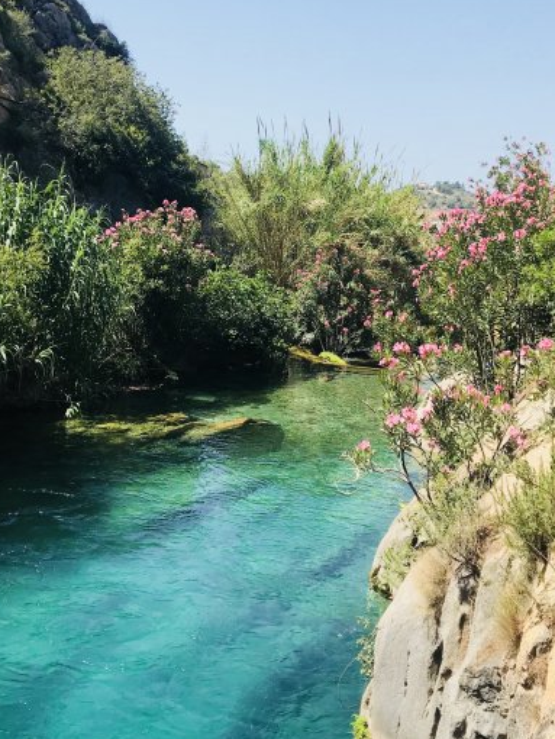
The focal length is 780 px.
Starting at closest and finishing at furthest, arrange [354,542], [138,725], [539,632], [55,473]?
1. [539,632]
2. [138,725]
3. [354,542]
4. [55,473]

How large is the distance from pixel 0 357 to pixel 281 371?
9.18 metres

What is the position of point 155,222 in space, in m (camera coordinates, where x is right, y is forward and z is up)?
(-2.69, 17.02, 3.26)

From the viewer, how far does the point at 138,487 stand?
10.4 meters

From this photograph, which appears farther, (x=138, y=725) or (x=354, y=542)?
(x=354, y=542)

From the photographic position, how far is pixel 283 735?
18.0 ft

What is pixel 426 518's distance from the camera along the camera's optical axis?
5.53 meters

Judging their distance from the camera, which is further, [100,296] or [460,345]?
[100,296]

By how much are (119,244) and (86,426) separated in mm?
4976

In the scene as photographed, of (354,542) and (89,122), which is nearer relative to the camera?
(354,542)

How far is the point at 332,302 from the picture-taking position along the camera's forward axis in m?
22.3

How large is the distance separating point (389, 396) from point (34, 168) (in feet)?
71.3

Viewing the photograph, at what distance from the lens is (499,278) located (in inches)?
350

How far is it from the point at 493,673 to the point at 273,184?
23.7 m

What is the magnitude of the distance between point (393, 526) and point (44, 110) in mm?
24055

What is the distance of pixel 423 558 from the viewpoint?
5.16 metres

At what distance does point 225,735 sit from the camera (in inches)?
216

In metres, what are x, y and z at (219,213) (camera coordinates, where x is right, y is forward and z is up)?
(-2.03, 26.97, 5.47)

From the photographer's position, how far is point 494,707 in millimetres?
4015

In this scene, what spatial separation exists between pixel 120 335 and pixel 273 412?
3.55 meters

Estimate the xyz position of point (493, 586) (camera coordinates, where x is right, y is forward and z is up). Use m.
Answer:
(1.17, 4.37, -1.16)

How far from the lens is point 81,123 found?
88.3 feet

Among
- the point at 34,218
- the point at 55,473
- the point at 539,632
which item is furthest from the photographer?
the point at 34,218
